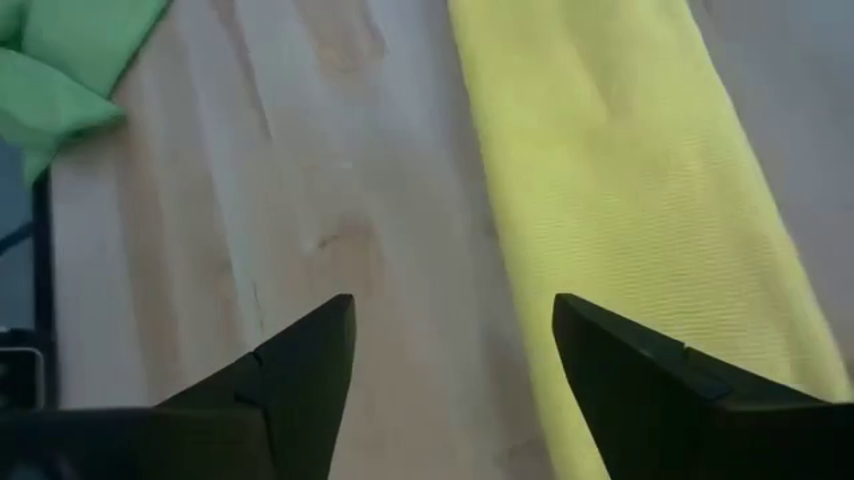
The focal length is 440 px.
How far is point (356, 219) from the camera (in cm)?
22.9
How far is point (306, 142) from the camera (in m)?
0.254
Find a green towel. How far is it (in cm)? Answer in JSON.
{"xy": [72, 40], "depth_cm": 32.8}
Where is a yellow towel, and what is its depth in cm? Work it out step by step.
Pixel: (642, 228)
Edge pixels: (502, 246), (760, 172)
Span in pixels = √((760 − 502)² + (246 − 172)²) = 268 px
Physical span ≈ 10.2 cm
Distance from the camera = focal length × physical span ÷ span in pixels = 440 × 10.2 ÷ 268 = 16.7 cm
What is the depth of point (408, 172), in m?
0.226
